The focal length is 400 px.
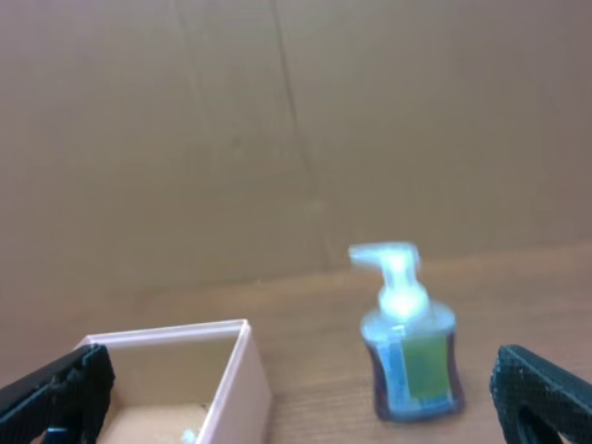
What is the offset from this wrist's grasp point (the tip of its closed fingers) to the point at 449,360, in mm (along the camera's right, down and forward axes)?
(135, 87, 254)

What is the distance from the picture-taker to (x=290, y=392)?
0.44 meters

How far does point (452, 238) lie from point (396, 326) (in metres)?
0.32

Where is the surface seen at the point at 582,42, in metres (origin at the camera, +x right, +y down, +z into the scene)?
(0.356, -0.223, 0.490)

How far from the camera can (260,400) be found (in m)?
0.39

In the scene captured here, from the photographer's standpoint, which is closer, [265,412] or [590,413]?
[590,413]

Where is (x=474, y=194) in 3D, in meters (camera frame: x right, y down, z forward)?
(0.260, -0.040, 0.582)

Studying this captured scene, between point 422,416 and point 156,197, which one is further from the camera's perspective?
point 156,197

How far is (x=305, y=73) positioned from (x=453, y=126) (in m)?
0.22

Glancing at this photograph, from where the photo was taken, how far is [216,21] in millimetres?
550

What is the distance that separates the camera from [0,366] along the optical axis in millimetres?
629

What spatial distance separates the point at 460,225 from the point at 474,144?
0.12 metres

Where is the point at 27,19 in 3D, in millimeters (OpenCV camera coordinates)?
(-400, -303, 591)

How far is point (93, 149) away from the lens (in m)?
0.66

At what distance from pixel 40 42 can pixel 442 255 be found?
2.293ft

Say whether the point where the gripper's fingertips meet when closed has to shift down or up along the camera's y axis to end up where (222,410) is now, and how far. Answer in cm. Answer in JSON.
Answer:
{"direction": "down", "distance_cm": 10.9}

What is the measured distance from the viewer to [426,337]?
338 millimetres

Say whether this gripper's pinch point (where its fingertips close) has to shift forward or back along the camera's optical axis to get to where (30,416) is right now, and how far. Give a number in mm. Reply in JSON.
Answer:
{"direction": "back", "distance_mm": 25}

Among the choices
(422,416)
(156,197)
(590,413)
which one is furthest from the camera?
(156,197)

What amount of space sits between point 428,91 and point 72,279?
0.71 meters

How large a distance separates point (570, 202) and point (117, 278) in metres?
0.76

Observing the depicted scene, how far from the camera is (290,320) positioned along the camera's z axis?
0.57 metres

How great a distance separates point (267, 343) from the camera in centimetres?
53.7

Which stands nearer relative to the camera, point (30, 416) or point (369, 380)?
point (30, 416)

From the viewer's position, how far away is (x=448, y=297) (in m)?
0.54

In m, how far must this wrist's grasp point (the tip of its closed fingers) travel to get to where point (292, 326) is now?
0.48

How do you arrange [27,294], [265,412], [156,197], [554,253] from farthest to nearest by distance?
1. [27,294]
2. [156,197]
3. [554,253]
4. [265,412]
